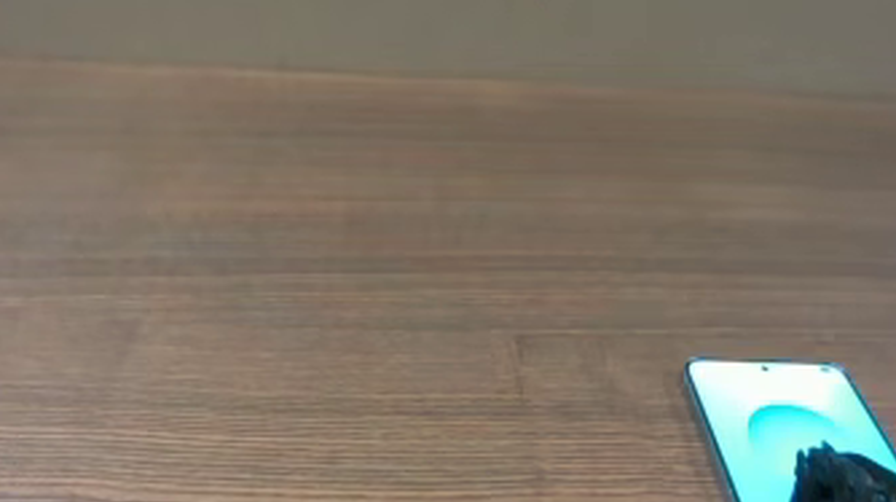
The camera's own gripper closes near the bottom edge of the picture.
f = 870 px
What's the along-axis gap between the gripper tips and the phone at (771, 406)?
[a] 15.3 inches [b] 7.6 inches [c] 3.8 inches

[b]

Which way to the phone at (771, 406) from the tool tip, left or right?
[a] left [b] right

[b]

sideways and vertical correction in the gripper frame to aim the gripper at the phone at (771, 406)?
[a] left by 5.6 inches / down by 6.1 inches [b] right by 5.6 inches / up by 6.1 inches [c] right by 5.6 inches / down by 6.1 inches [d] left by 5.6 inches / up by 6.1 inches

[c]

